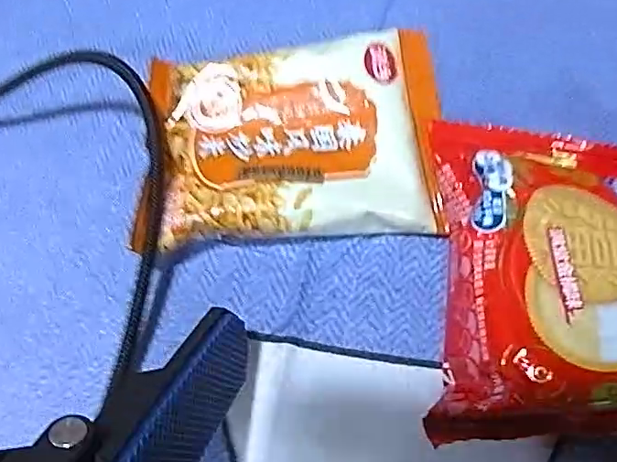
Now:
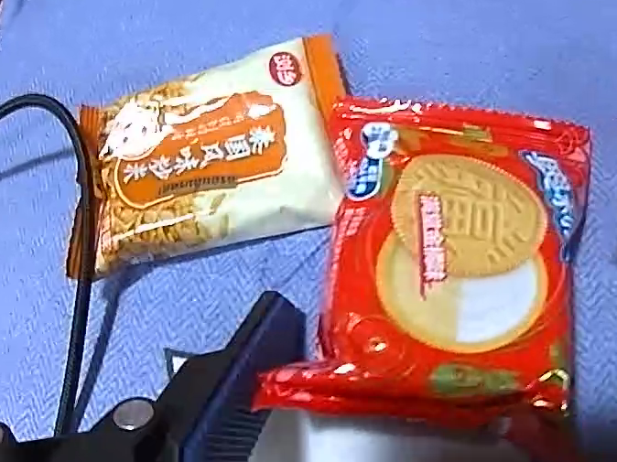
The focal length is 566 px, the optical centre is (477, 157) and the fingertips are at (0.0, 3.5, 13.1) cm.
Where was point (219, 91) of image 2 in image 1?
[309, 75]
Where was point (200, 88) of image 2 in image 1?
[289, 67]
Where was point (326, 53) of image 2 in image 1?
[421, 53]
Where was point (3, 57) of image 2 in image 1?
out of view
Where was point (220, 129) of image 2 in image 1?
[307, 116]
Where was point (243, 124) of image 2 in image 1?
[333, 115]
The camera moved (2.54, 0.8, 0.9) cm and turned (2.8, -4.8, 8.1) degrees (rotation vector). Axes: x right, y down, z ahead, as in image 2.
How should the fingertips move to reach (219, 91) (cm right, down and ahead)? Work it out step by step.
Match in image 1: (309, 75)
Lens distortion: too large to triangulate
Depth ≈ 14.2 cm
Right of the camera ≈ -7.0 cm
Down from the camera ≈ -1.8 cm
Offset = (right, down, depth) - fingertips = (-7.0, -1.8, 14.2) - (0.0, 3.5, 13.1) = (-7.0, -5.3, 1.1) cm
Between the fingers? no
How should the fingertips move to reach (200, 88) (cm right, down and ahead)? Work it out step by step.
Match in image 1: (289, 67)
Lens distortion: too large to triangulate
Depth ≈ 14.3 cm
Right of the camera ≈ -7.7 cm
Down from the camera ≈ -1.9 cm
Offset = (right, down, depth) - fingertips = (-7.7, -1.9, 14.3) - (0.0, 3.5, 13.1) = (-7.7, -5.4, 1.2) cm
Between the fingers? no
